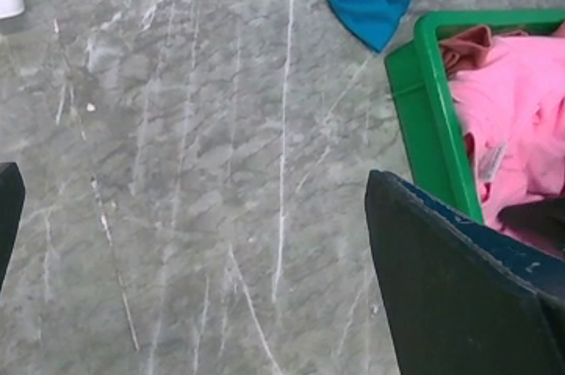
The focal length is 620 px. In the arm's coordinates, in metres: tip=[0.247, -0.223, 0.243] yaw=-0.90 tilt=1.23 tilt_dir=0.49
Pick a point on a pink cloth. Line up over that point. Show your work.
Pink cloth: at (557, 119)
Spot straight below the gripper: (23, 248)
Offset right in the image ≈ 0.388 m
Offset up in the image ≈ 0.114 m
Image right, in the arm's axes = (cos(yaw), sin(yaw)) = (cos(-0.90), sin(-0.90)) = (0.622, -0.783)
Image up, in the arm's axes = (-sin(yaw), cos(yaw)) = (0.783, 0.622)
Move = offset right × image right + offset up × image up = 0.388 × (0.622, -0.783) + 0.114 × (0.783, 0.622) = (0.331, -0.233) m
Target = tip + move = (0.247, -0.223) + (0.331, -0.233) = (0.578, -0.456) m
Distance to move = √(0.331² + (-0.233)²) = 0.405 m
Lined up before moving (within 0.02 m)? 0.405 ≥ 0.02, so no
